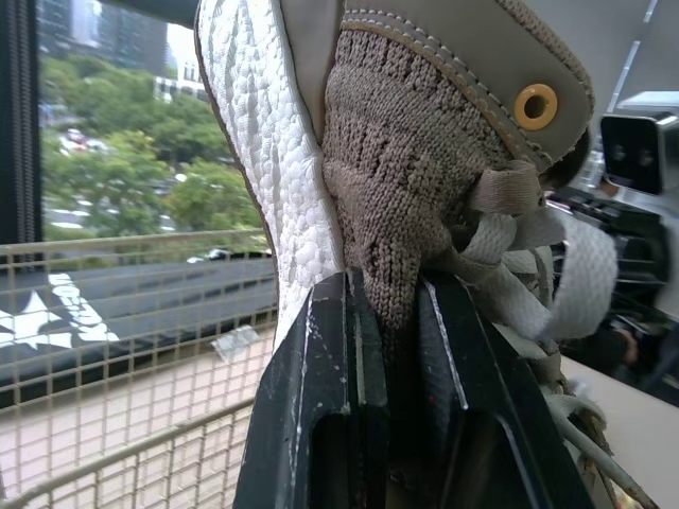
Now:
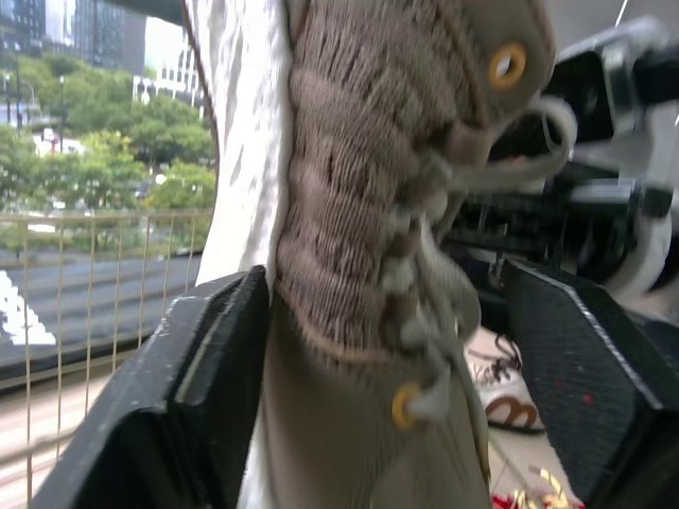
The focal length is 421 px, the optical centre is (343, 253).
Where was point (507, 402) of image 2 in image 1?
hidden
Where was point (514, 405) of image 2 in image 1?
hidden
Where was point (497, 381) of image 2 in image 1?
hidden
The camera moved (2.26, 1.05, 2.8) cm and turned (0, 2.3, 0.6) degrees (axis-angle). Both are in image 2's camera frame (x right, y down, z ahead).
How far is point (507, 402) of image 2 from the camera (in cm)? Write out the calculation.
Same point in image 1: hidden, so can't triangulate
Depth ≈ 45.4 cm
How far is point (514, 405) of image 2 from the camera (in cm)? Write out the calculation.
Same point in image 1: hidden, so can't triangulate
Depth ≈ 45.6 cm
